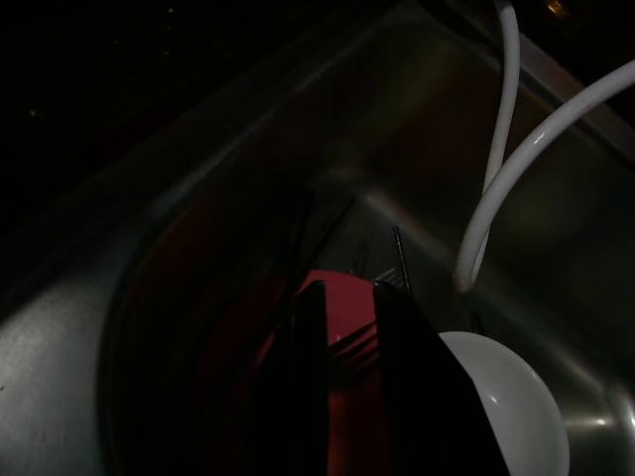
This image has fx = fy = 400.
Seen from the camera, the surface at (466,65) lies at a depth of 28.6 centimeters.
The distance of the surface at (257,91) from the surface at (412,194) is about 23.9 centimeters.
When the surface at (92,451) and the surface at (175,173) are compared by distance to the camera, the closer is the surface at (92,451).
